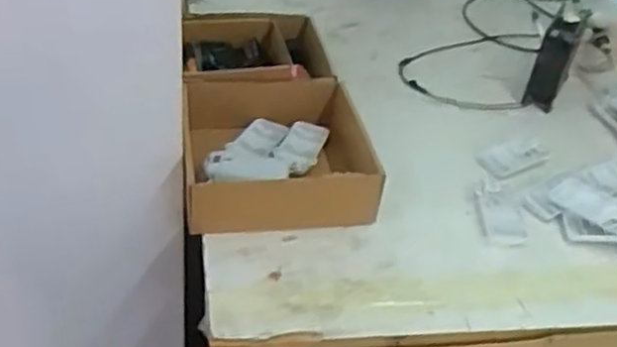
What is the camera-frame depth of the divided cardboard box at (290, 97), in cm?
90.0
